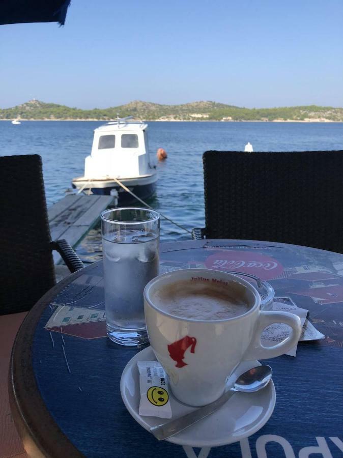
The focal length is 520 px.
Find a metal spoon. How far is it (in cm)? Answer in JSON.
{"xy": [194, 417], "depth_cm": 42.5}
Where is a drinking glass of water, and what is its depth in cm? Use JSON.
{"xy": [128, 269], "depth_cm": 54.6}
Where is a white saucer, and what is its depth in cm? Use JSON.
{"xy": [216, 423], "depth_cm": 42.5}
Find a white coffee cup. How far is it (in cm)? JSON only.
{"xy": [209, 337], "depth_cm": 41.5}
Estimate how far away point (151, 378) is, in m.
0.471
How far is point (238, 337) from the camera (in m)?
0.428
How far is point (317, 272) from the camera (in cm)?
73.6
